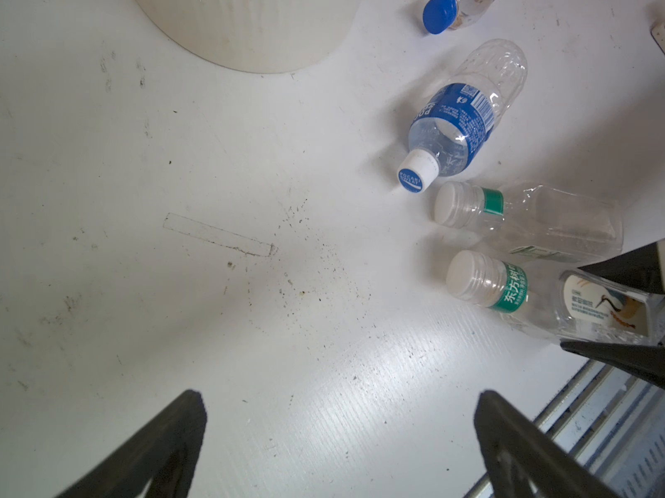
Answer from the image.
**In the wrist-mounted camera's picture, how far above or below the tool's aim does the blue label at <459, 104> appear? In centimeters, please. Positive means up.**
+8.4

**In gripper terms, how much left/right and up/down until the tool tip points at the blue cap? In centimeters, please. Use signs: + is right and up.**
+10.3, +15.9

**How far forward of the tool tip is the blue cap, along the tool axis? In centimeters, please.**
29.2

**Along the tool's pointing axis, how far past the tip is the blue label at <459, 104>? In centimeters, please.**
19.5

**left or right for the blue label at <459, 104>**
right

